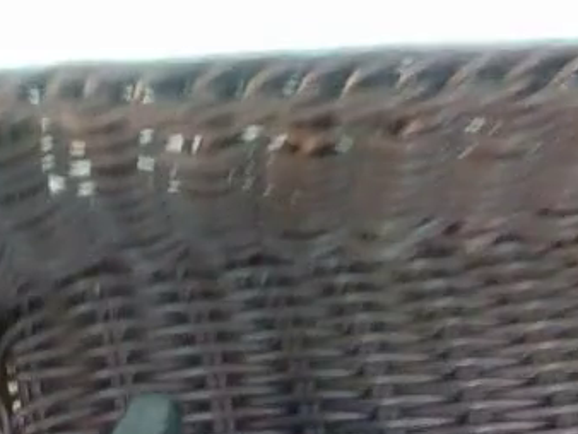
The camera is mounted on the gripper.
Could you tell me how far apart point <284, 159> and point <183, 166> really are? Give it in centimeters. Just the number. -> 2.3
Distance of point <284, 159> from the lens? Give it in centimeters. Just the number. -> 24.2
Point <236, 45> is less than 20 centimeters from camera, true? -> Nope
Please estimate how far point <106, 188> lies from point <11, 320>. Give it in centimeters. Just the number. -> 4.6
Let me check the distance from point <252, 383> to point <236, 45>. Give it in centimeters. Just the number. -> 9.6
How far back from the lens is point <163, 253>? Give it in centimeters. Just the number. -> 26.7
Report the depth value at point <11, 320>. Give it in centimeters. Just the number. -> 25.9
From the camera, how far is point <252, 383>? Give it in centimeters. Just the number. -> 26.7
